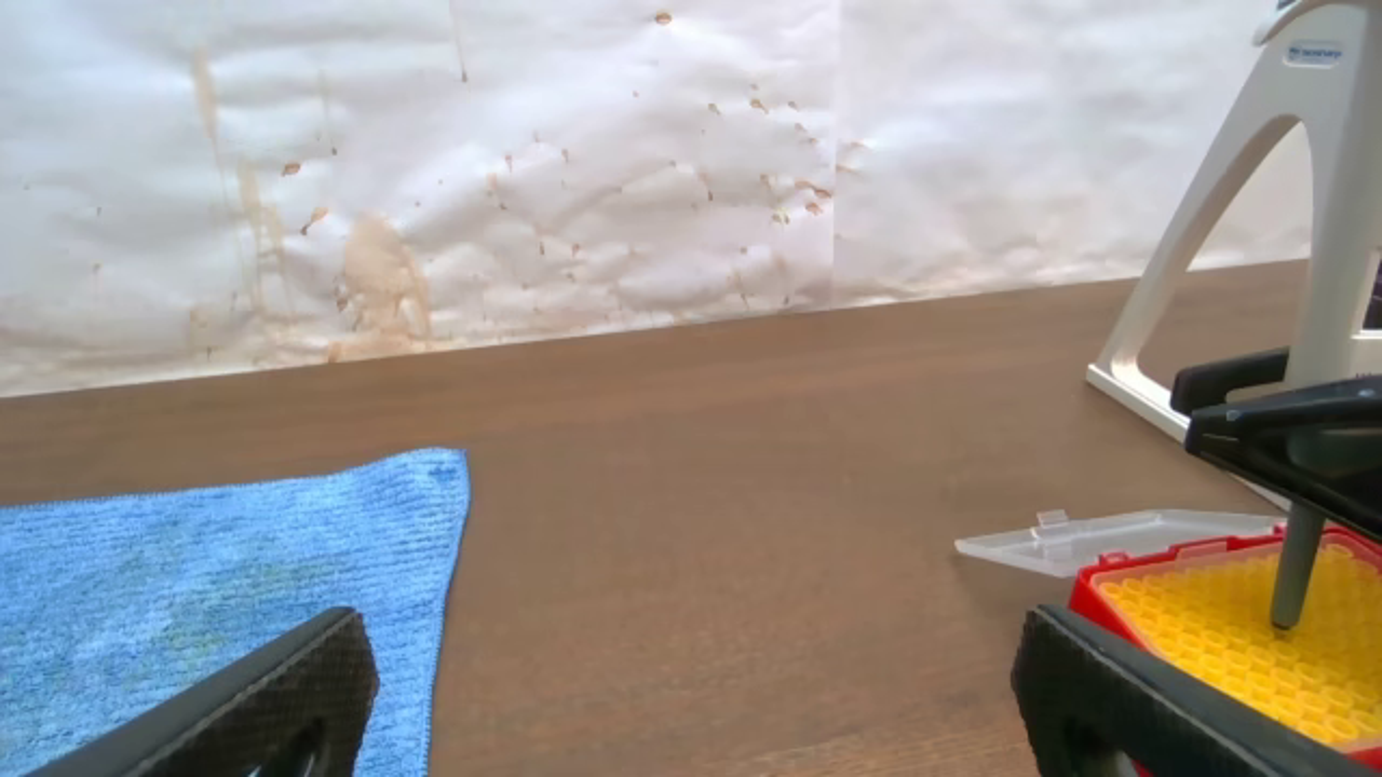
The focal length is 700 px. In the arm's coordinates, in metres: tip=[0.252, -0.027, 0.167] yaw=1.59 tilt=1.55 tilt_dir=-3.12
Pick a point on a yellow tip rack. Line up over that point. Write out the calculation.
Yellow tip rack: at (1253, 639)
Where the gripper would land: below the picture
Error right in the picture ≈ 0.189 m
Error up in the picture ≈ 0.113 m
Picture right, in the arm's axes = (cos(yaw), sin(yaw)) = (cos(1.59), sin(1.59)) = (-0.019, 1.000)
Picture up, in the arm's axes = (-sin(yaw), cos(yaw)) = (-1.000, -0.019)
Move = error right × picture right + error up × picture up = 0.189 × (-0.019, 1.000) + 0.113 × (-1.000, -0.019) = (-0.117, 0.187) m
Goal = tip + move = (0.252, -0.027) + (-0.117, 0.187) = (0.135, 0.160) m
Length of the move = √((-0.117)² + 0.187²) = 0.221 m
Lined up already (within 0.02 m)? 0.221 ≥ 0.02, so no
